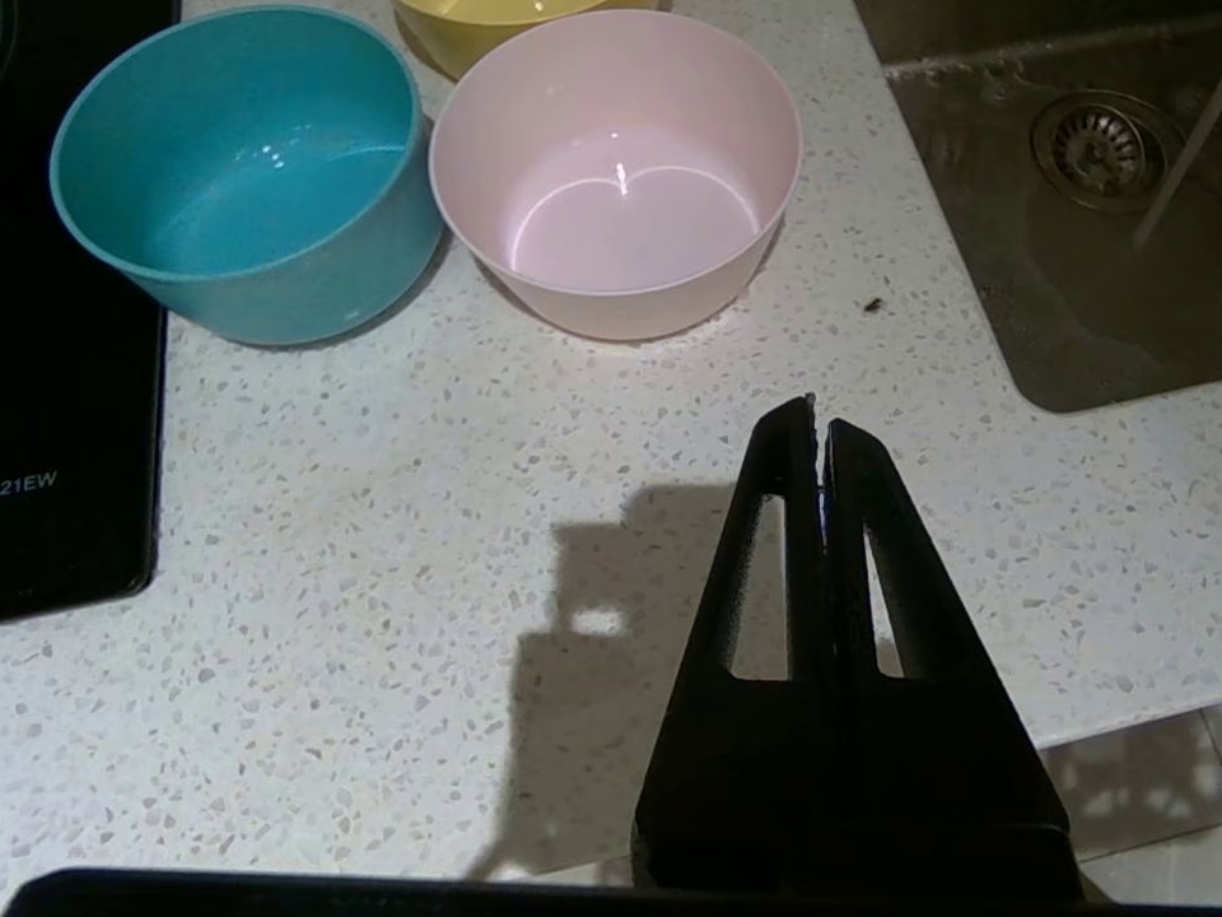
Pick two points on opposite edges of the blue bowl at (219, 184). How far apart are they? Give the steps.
Actual size ≈ 11.0 cm
Edge pixels: (56, 210), (427, 152)
Apparent size = √((427 - 56)² + (210 - 152)²) = 376 px
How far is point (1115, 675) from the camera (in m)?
0.24
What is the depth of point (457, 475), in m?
0.26
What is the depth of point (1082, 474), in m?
0.27
